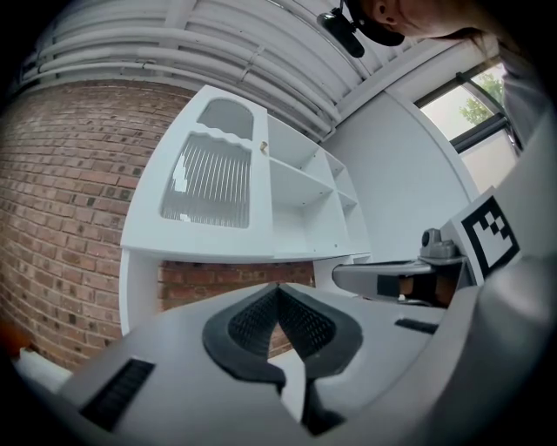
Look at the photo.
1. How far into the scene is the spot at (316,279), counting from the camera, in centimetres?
It's roughly 68.5 cm from the lens.
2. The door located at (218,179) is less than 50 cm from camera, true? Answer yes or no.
yes
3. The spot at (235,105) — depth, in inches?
Looks like 16.7 in.
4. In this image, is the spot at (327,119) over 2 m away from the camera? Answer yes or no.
no
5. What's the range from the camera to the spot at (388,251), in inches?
33.6 in or so.
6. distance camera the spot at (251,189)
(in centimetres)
It's 32.8 cm away.
